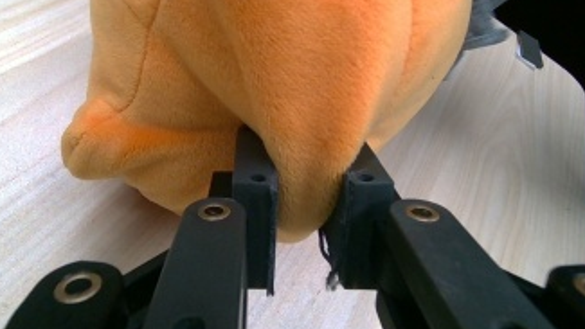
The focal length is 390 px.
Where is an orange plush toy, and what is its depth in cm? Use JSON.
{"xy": [285, 53], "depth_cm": 7.4}
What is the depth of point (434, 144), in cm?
22.6
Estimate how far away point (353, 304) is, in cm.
15.2
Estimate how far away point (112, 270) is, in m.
0.062
